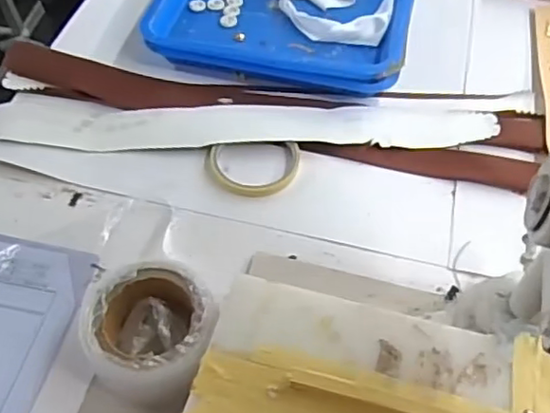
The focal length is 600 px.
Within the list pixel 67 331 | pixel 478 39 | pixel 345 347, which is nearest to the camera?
pixel 345 347

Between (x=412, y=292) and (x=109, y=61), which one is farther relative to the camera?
(x=109, y=61)

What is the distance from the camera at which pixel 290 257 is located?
53.5 centimetres

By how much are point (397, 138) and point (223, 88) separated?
19.2 centimetres

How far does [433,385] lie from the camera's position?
40.5 cm

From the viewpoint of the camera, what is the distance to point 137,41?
0.688 m

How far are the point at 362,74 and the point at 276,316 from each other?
30.6 cm

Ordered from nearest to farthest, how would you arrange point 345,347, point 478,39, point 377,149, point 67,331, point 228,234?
1. point 345,347
2. point 67,331
3. point 228,234
4. point 377,149
5. point 478,39

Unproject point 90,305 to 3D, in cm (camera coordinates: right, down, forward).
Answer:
(-13.9, 7.4, 44.8)

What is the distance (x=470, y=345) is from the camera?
0.423m

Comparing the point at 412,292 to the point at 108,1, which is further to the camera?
the point at 108,1

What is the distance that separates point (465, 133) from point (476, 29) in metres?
0.178

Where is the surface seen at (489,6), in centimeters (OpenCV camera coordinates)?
(25.9, -24.2, 74.7)

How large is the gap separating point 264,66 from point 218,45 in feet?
0.214

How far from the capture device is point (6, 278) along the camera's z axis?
20.12 inches

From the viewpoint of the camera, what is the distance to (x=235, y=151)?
60.2 centimetres

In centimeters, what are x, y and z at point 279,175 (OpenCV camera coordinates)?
(0.4, -3.0, 58.8)

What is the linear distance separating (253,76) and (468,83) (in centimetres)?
23.4

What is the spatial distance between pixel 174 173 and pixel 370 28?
0.887 feet

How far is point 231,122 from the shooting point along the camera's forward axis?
0.620 meters

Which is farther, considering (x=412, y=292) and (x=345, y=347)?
(x=412, y=292)

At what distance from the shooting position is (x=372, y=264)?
53.4 cm

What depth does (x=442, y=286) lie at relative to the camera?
1.711ft
